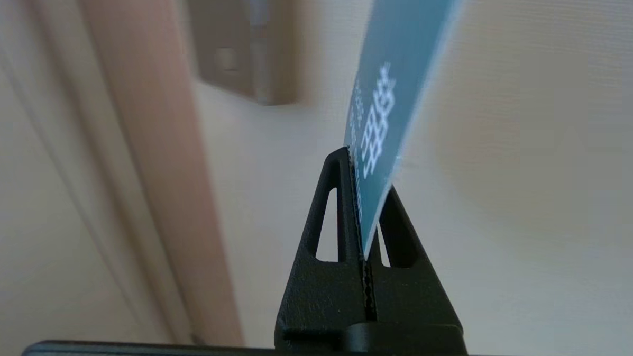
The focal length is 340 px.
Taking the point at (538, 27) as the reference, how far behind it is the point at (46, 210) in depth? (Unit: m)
0.379
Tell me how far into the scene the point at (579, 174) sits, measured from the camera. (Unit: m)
0.124
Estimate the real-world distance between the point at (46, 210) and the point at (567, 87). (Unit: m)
0.611
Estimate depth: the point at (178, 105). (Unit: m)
0.411
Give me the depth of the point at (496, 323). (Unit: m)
0.182
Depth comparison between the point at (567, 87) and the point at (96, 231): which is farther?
point at (96, 231)
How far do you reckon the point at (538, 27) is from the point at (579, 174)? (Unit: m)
0.056
